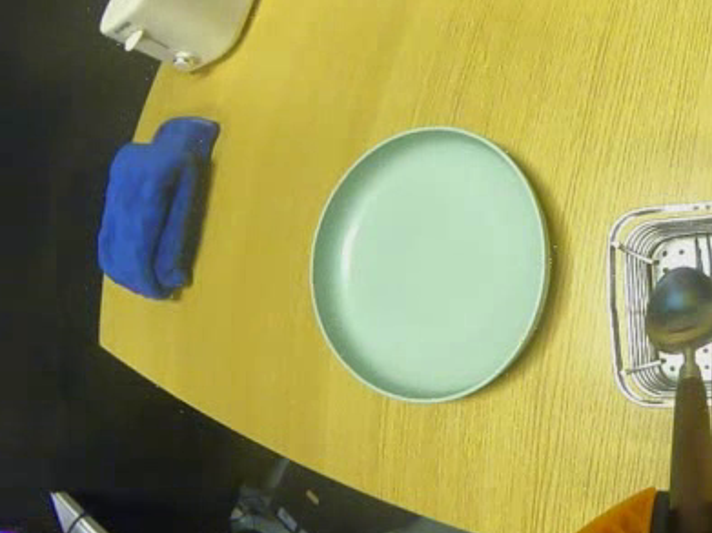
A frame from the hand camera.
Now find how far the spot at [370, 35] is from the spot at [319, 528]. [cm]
98.8
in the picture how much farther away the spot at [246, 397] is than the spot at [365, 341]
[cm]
11.4
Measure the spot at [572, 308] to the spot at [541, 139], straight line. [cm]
13.9
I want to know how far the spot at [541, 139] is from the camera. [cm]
39.6
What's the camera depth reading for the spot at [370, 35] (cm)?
53.7
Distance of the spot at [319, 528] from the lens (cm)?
109.2
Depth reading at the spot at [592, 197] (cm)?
36.3
